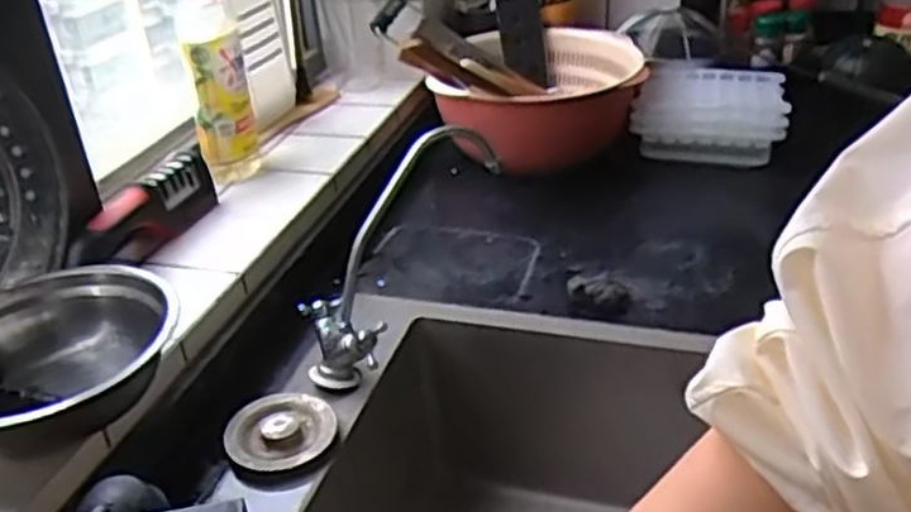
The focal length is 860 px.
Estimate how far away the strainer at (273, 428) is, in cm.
67.6
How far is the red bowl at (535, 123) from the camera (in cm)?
110.3
